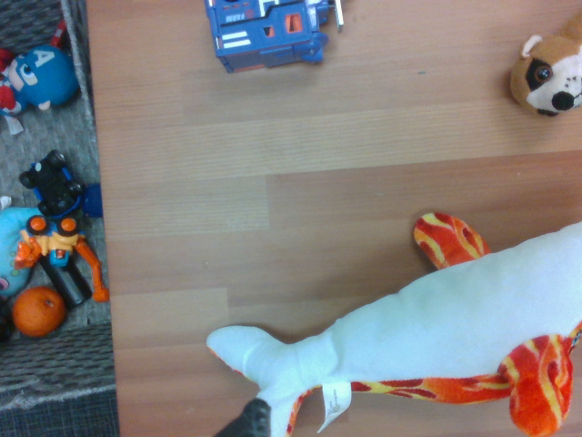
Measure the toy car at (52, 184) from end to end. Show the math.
Real span ≈ 8.8 cm
Endpoints: (37, 162), (70, 211)
Span in pixels = √((70 - 37)² + (211 - 162)²) = 59 px
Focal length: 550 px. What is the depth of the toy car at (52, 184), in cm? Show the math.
Depth = focal length × real span / span in pixels = 550 × 8.8 / 59 = 82.0 cm
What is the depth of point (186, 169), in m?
0.437
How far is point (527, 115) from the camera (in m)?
0.428
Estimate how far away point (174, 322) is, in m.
0.436
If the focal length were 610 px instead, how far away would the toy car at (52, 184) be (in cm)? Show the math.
Depth = focal length × real span / span in pixels = 610 × 8.8 / 59 = 91.0 cm
